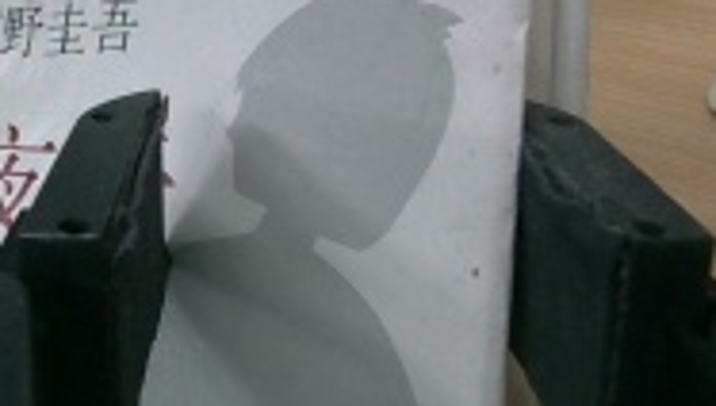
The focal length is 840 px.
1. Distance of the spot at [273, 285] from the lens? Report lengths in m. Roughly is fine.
0.11 m.
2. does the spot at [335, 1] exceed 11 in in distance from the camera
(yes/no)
No.
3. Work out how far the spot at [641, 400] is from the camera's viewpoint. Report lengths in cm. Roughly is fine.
8 cm.
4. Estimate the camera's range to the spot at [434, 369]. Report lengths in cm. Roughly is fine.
9 cm.
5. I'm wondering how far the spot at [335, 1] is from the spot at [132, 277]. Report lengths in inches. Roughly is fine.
2 in.
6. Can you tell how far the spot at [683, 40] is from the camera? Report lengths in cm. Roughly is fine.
25 cm.
